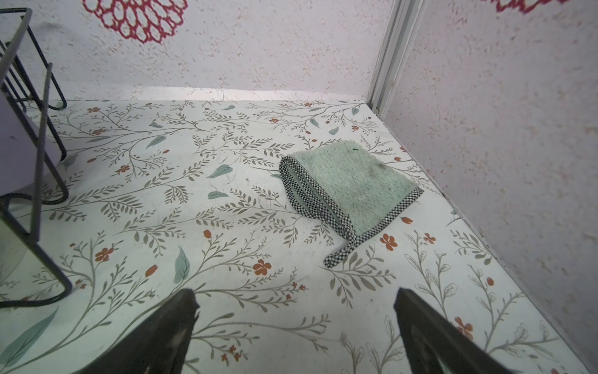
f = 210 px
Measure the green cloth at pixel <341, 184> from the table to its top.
2.5 centimeters.
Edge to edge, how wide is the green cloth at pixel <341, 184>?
13.2 centimeters.
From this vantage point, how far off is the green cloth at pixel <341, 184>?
24.1 centimeters.
